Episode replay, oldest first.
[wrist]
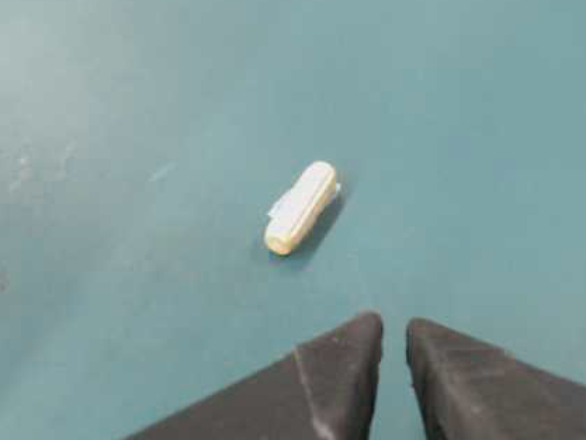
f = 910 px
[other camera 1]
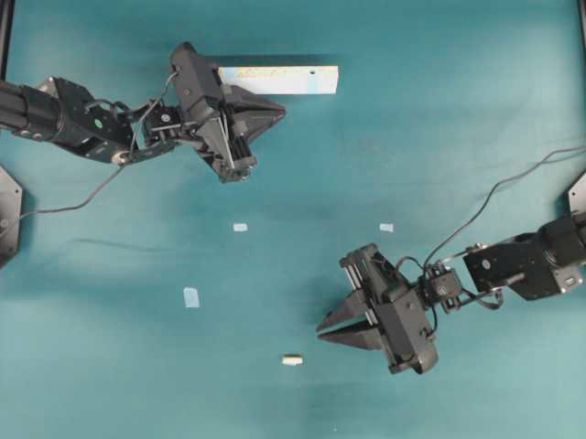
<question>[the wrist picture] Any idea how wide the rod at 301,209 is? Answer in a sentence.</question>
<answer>It measures about 1.1 centimeters.</answer>
